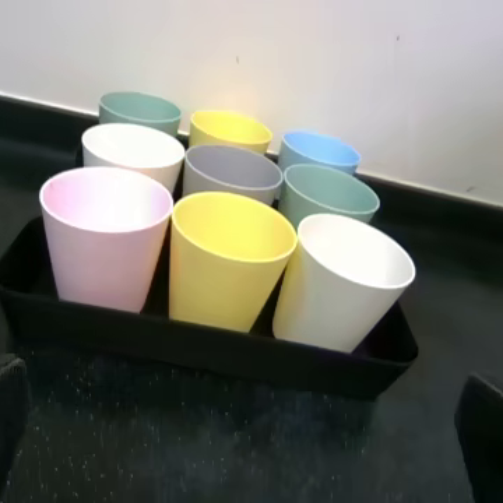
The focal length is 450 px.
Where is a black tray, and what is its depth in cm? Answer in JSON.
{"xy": [53, 322], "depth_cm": 27.6}
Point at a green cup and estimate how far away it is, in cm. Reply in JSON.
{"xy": [336, 189], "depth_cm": 41.5}
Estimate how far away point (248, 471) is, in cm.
24.4
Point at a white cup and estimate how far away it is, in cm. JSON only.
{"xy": [333, 320], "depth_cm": 29.1}
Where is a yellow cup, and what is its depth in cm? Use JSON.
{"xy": [234, 238], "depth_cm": 33.8}
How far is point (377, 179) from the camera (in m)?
0.55
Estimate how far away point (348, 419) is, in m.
0.29
